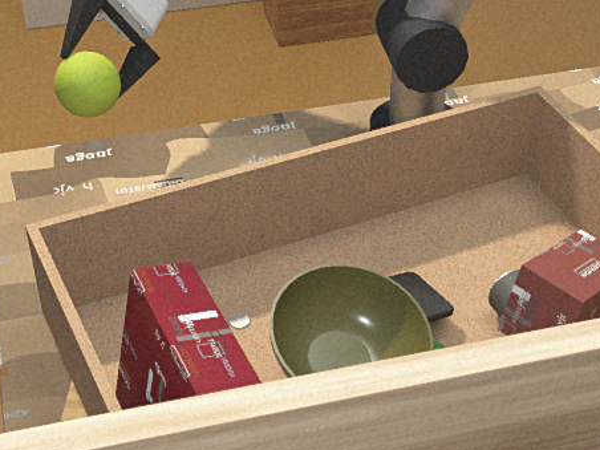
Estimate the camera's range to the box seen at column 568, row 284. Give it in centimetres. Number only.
112
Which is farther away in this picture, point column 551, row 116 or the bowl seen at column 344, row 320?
point column 551, row 116
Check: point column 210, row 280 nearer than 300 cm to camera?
Yes.
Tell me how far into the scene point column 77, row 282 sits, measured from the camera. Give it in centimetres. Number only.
132
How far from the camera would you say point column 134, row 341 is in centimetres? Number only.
115
